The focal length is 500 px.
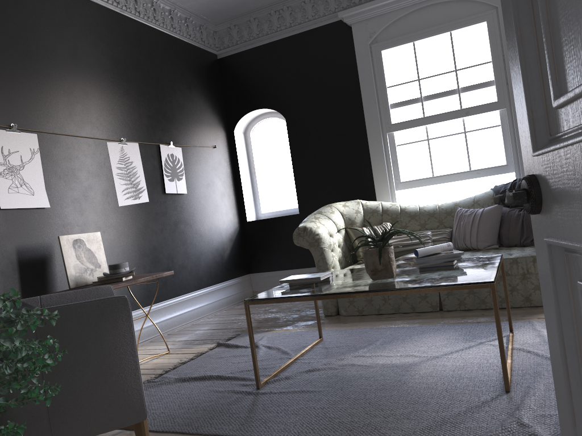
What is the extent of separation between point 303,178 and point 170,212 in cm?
192

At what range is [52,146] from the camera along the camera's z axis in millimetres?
4480

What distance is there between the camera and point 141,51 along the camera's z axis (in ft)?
18.9

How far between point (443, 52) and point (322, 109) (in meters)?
1.63

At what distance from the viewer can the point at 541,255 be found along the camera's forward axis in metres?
1.00

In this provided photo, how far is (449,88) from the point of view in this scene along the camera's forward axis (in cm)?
590

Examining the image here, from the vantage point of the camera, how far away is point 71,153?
4666 mm

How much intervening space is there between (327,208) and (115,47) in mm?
2855

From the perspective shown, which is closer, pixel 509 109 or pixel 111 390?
pixel 111 390

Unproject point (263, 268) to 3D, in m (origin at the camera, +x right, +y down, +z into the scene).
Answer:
(-0.39, 0.58, 7.20)

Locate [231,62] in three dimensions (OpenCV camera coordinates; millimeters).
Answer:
(-853, -2355, 7169)

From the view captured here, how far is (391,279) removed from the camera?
9.97ft

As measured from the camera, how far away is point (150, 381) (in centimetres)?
358

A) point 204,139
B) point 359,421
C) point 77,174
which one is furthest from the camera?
point 204,139

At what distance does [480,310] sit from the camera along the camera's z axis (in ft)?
14.2

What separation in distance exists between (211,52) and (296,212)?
2.56 metres

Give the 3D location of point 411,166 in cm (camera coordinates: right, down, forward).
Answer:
(148, -76, 620)

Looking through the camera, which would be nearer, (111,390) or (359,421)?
(111,390)

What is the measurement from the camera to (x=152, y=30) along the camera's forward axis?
19.6ft

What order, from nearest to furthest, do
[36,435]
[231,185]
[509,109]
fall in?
1. [36,435]
2. [509,109]
3. [231,185]

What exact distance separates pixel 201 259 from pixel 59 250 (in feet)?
6.85

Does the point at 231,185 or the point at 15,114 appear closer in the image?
the point at 15,114

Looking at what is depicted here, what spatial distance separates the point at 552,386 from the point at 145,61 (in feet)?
17.1
